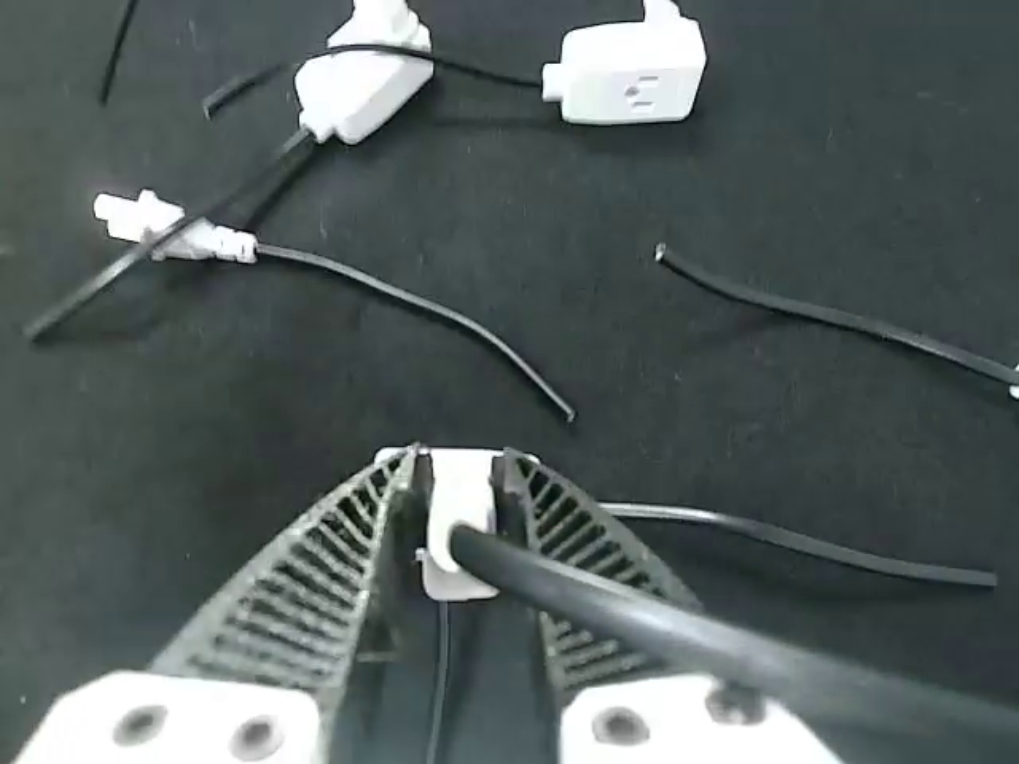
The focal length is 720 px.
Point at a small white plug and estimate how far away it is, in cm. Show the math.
Location: (634, 70)
Endpoints: (561, 62), (706, 62)
Apparent size = 706 − 561 = 145 px
Real size ≈ 5.1 cm
Depth = focal length × real size / apparent size = 720 × 5.1 / 145 = 25.3 cm
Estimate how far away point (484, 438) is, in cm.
23.0
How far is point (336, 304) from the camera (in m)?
0.25
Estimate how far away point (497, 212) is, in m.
0.26
